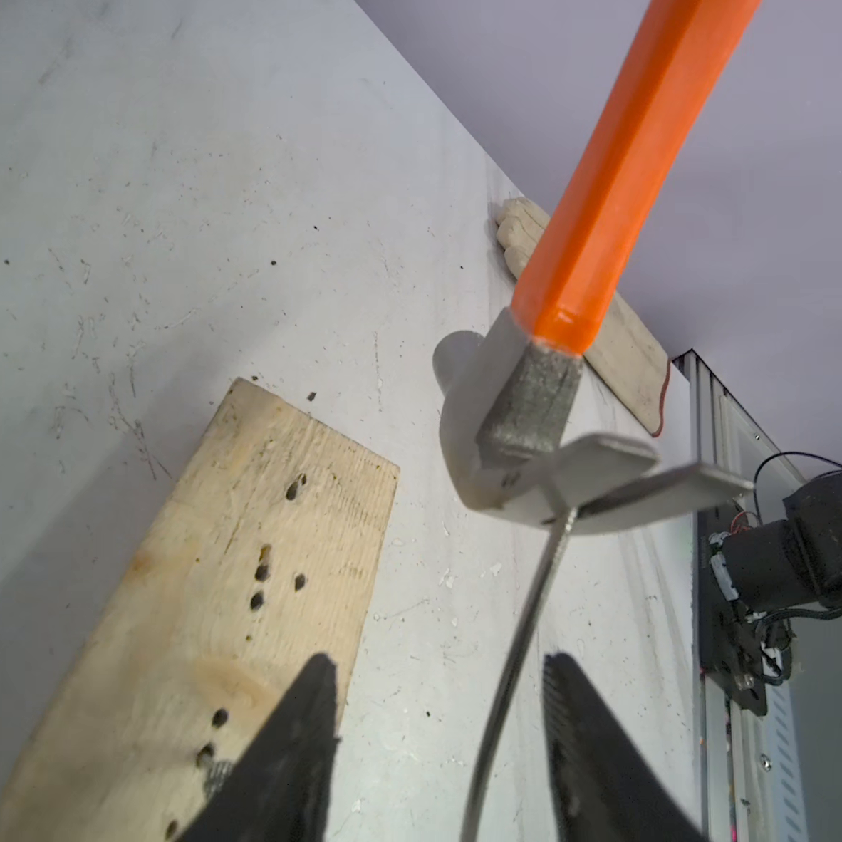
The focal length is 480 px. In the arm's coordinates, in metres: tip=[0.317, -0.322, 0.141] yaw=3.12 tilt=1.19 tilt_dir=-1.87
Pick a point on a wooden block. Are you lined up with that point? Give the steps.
Wooden block: pixel (246, 585)
Going straight down, the gripper lands at: (257, 731)
Gap right in the picture ~ -0.024 m
Gap up in the picture ~ 0.035 m
Picture right, in the arm's axes = (cos(yaw), sin(yaw)) = (cos(3.12), sin(3.12)) = (-1.000, 0.022)
Picture up, in the arm's axes = (-sin(yaw), cos(yaw)) = (-0.022, -1.000)
Move = gap right * picture right + gap up * picture up = -0.024 * (-1.000, 0.022) + 0.035 * (-0.022, -1.000) = (0.023, -0.036) m
New position = tip + move = (0.317, -0.322) + (0.023, -0.036) = (0.340, -0.358) m
Length of the move = sqrt(0.023**2 + (-0.036)**2) = 0.043 m
Lined up (within 0.02 m)? 0.043 >= 0.02, so no
